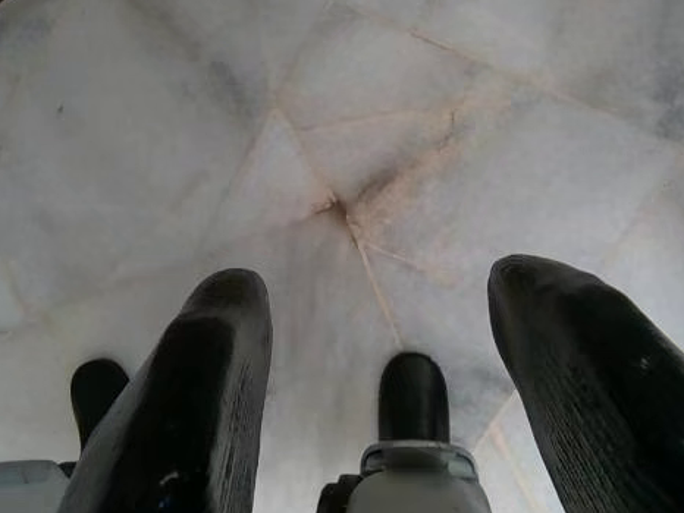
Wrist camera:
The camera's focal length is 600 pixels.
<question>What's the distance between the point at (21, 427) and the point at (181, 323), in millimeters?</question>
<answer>725 mm</answer>
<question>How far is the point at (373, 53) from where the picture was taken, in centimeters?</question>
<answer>69.0 cm</answer>
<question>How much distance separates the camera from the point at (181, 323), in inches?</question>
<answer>3.6 in</answer>
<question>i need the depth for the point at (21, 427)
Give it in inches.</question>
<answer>27.4 in</answer>
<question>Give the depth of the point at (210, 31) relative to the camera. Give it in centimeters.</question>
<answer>71.5 cm</answer>
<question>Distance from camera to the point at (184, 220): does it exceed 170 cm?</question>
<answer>no</answer>
